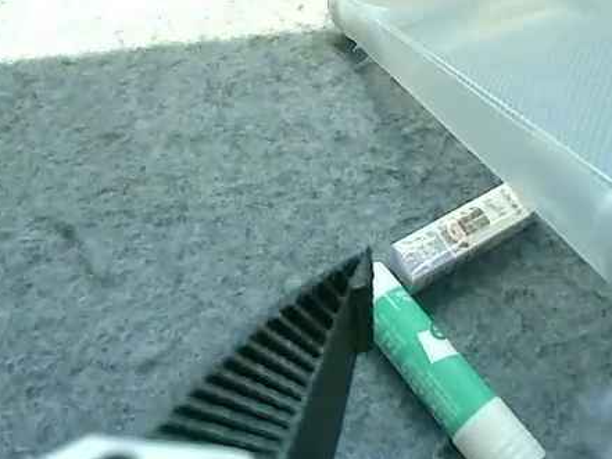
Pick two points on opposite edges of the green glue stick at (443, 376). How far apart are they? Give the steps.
Real size ≈ 1.9 cm
Endpoints: (418, 397), (465, 358)
Size in pixels = √((465 − 418)² + (397 − 358)²) = 61 px
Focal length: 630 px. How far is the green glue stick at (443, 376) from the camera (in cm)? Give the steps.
Distance = focal length × real size / size in pixels = 630 × 1.9 / 61 = 19.6 cm
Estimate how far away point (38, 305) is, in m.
0.228
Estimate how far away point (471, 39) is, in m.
0.269
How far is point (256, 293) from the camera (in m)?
0.228
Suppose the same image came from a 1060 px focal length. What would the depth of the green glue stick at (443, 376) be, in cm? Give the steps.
Distance = focal length × real size / size in pixels = 1060 × 1.9 / 61 = 33.0 cm
